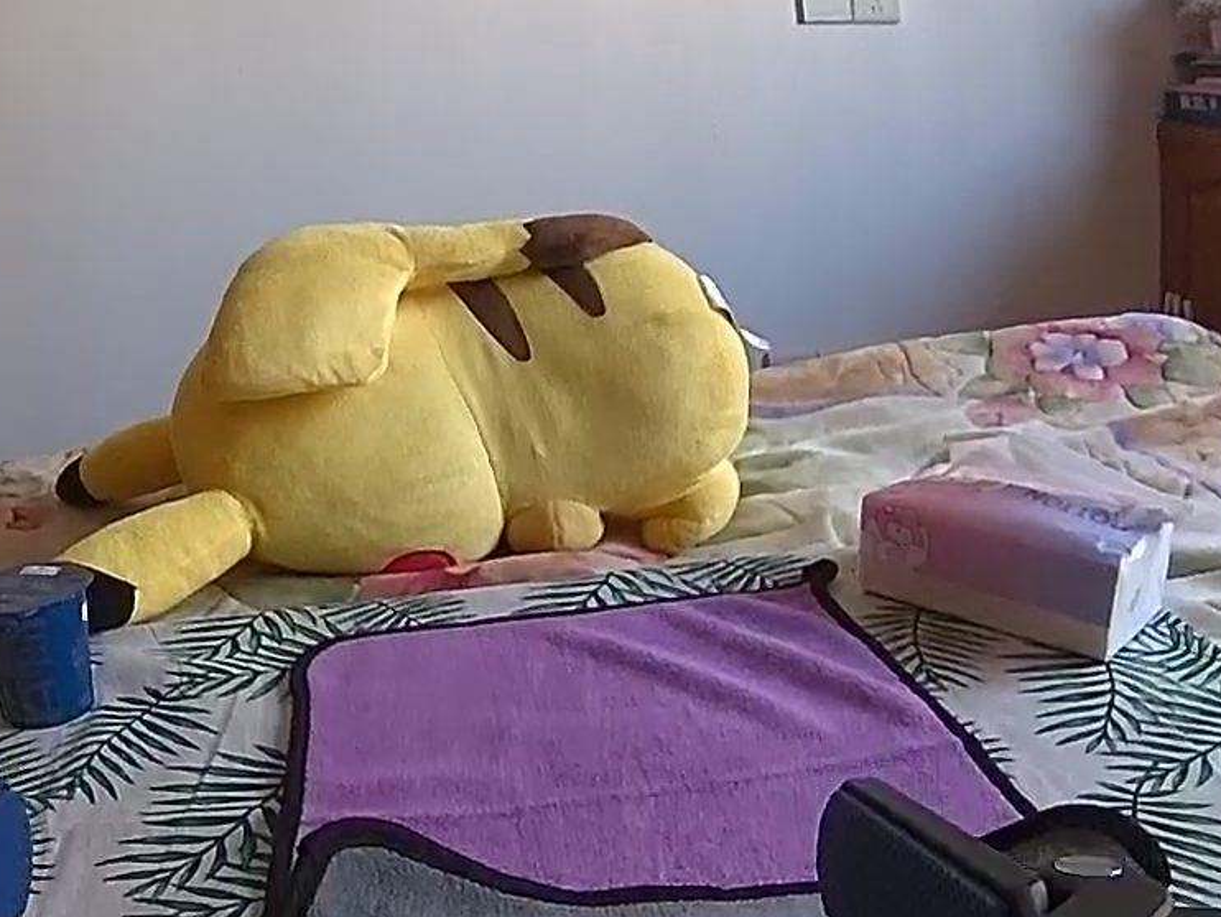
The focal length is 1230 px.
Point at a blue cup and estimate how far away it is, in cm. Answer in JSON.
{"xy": [32, 626], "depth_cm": 55.2}
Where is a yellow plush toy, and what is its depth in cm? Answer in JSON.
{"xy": [463, 395], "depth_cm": 77.9}
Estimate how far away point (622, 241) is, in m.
0.817
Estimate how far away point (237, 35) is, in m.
1.655
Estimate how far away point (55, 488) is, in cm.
98.9
